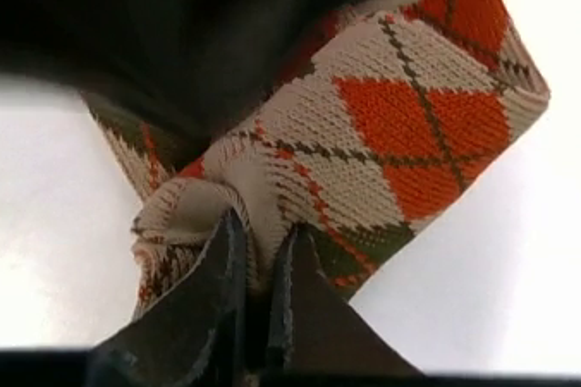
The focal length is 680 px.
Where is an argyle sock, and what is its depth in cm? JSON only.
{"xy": [404, 122], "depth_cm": 14.5}
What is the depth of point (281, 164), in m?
0.142
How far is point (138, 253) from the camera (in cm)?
15.4
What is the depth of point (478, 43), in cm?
18.2
